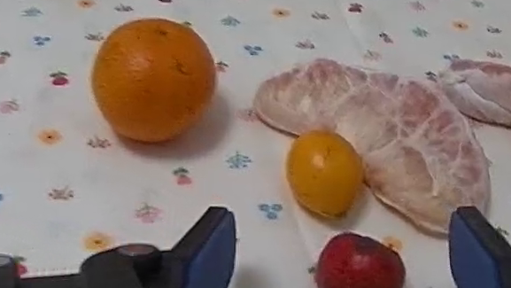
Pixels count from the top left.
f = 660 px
Give me the width of the small orange citrus located at 321,167, please. Answer in centimetres. Leave out the unit.
2.4
How far does the camera sit from the small orange citrus located at 321,167? Answer in centimetres. Leave out the unit.
19.8
How wide is the round orange located at 154,74, so I know how far to open the claw? Answer in centimetres. Leave out the unit.
4.0
